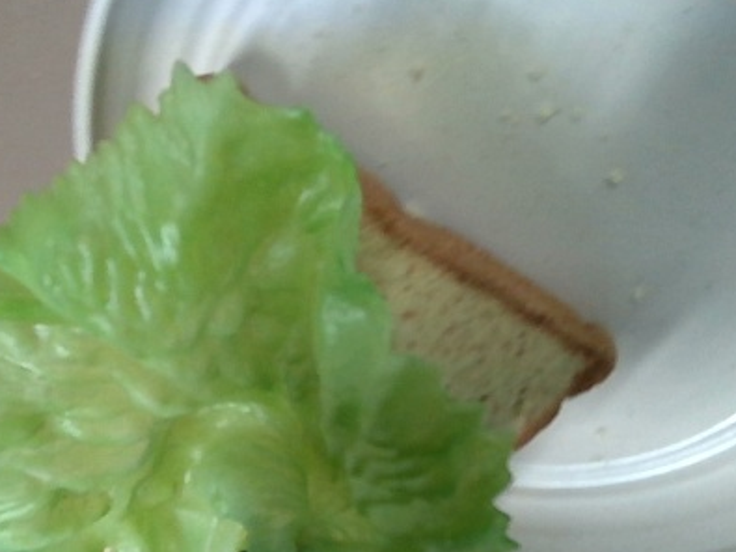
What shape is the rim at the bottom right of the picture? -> Curved, like an arc
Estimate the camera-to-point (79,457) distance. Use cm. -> Seen from the camera, point (79,457) lies at a depth of 15.0 cm.
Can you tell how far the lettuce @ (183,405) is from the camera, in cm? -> The lettuce @ (183,405) is at a depth of 14.7 cm.
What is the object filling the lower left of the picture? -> It is a green leaf of lettuce.
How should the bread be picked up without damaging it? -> Grip it lightly by its crust edges so the soft middle isn't squashed.
